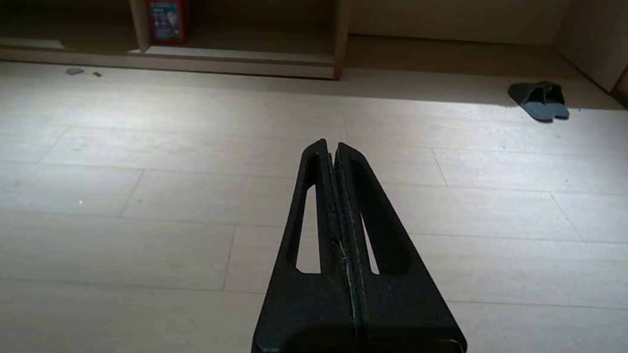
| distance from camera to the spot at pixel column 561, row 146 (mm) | 1376 |
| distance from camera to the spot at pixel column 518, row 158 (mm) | 1301 |
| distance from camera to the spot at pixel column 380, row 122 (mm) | 1410 |
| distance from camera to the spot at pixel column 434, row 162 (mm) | 1251 |
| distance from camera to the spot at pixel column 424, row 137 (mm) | 1355 |
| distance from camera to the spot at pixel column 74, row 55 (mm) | 1529 |
